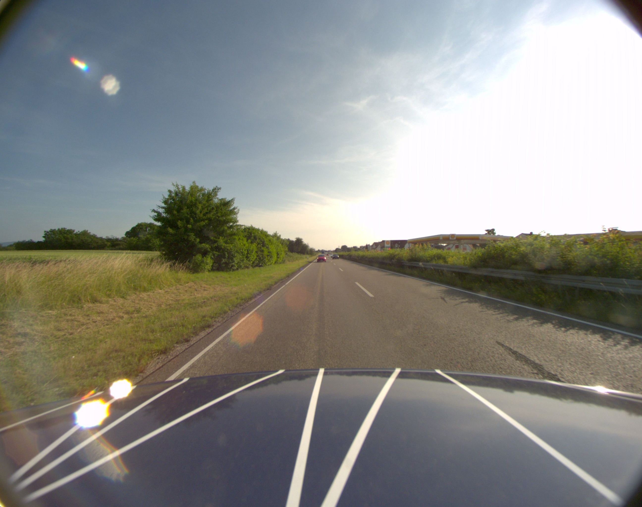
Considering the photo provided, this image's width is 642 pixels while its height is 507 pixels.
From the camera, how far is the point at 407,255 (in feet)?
69.3

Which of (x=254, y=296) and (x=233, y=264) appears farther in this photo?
(x=233, y=264)

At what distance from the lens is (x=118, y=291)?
25.7 ft

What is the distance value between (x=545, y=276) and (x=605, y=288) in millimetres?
1339

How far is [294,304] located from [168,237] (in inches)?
523

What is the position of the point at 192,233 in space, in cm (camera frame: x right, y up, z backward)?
(-944, 165, -1637)

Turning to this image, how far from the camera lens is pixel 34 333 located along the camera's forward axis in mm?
4996

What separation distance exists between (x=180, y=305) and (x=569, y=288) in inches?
472

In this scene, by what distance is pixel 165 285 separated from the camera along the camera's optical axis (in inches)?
391

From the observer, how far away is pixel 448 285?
1064cm

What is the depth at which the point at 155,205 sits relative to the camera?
17.1 metres

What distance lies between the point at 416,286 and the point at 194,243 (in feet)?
47.5

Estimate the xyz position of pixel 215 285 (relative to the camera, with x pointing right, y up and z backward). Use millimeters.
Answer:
(-5905, -1645, -12513)

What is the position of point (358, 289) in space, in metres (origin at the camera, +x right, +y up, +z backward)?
(1.63, -1.52, -10.23)

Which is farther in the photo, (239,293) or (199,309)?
(239,293)

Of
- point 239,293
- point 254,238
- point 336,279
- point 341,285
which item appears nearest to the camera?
point 239,293

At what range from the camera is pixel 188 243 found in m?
17.1

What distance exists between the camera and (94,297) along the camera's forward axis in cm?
674

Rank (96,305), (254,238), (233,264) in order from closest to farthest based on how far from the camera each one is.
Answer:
1. (96,305)
2. (233,264)
3. (254,238)

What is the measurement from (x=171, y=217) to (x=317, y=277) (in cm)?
1141

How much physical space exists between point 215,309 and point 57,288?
4052 mm

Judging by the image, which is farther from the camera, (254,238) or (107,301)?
(254,238)

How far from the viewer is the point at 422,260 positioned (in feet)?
51.9
